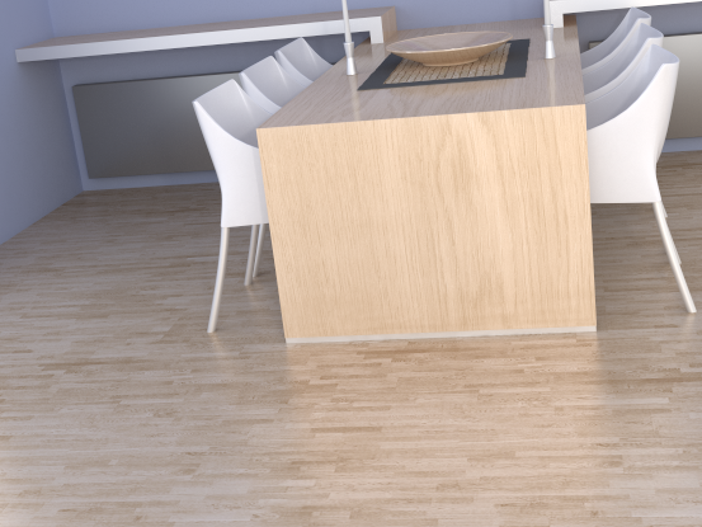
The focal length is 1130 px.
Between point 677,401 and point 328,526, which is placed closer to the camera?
point 328,526

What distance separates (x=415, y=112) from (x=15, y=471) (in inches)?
61.1

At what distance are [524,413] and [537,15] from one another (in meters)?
2.99

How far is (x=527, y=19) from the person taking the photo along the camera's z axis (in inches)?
215

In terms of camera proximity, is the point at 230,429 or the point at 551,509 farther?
the point at 230,429

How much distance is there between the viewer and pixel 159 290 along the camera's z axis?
14.4 feet

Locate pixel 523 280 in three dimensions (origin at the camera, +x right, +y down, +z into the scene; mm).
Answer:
(536, 51, 3486)

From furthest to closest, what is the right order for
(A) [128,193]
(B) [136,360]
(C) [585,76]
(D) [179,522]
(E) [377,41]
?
1. (A) [128,193]
2. (E) [377,41]
3. (C) [585,76]
4. (B) [136,360]
5. (D) [179,522]

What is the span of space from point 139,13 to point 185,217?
1.20m

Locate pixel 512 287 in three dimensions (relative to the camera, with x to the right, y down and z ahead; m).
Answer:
(0.50, 0.07, 3.50)

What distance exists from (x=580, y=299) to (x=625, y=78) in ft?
3.12

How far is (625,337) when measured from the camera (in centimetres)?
343

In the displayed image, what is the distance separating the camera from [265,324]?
153 inches

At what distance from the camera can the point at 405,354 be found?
3496 mm

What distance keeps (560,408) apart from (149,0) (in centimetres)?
366

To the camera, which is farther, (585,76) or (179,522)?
(585,76)

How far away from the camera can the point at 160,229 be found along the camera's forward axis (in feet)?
17.3

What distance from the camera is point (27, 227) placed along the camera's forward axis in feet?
18.3

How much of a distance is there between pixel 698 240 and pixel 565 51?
0.89 m

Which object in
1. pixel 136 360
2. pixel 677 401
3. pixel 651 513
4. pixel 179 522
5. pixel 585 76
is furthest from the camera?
pixel 585 76

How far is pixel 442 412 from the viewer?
308 cm

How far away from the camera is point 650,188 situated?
348cm

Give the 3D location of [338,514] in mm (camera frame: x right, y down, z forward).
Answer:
(-29, 585, 2631)
